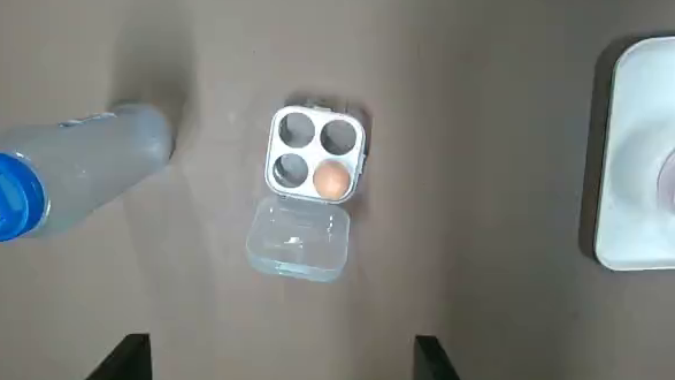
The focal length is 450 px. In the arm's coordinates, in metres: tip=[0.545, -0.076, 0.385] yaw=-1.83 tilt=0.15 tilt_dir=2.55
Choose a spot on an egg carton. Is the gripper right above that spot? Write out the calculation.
Egg carton: at (316, 151)
Going straight down, the gripper lands at: (322, 157)
Error right in the picture ≈ -0.006 m
Error up in the picture ≈ 0.008 m
Picture right, in the arm's axes = (cos(yaw), sin(yaw)) = (cos(-1.83), sin(-1.83)) = (-0.256, -0.967)
Picture up, in the arm's axes = (-sin(yaw), cos(yaw)) = (0.967, -0.256)
Move = error right × picture right + error up × picture up = -0.006 × (-0.256, -0.967) + 0.008 × (0.967, -0.256) = (0.009, 0.004) m
Goal = tip + move = (0.545, -0.076) + (0.009, 0.004) = (0.554, -0.072) m
Distance to move = √(0.009² + 0.004²) = 0.010 m
Lined up (within 0.02 m)? 0.010 < 0.02, so yes
